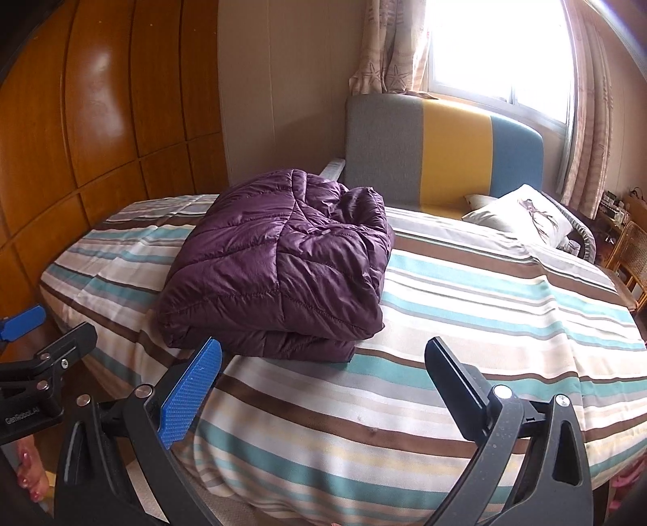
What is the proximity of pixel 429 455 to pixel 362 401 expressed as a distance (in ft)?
0.27

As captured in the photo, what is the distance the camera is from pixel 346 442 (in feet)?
0.56

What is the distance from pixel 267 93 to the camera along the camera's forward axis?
1228mm

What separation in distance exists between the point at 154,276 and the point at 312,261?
0.29 m

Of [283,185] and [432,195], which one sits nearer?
[283,185]

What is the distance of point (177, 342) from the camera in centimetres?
23.2

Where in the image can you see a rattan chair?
[631, 251]

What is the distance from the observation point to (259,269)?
20.3 centimetres

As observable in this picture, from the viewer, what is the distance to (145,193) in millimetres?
1009

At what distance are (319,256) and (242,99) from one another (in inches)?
63.65

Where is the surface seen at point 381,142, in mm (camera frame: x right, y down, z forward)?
(269, -573, 987)

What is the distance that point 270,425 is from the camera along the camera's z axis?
0.18 m

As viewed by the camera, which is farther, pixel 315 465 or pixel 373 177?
pixel 373 177

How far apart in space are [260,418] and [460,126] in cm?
124.4

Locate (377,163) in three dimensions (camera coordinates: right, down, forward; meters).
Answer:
(0.249, -0.480, 1.026)

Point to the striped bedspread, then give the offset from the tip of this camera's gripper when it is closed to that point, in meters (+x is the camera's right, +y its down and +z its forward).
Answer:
(465,324), offset (0.168, 0.026, 0.123)

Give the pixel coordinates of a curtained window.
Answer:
[497, 49]

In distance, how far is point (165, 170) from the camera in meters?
1.10

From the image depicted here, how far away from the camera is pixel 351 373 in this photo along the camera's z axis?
0.22 m

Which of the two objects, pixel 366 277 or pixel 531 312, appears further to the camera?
pixel 531 312
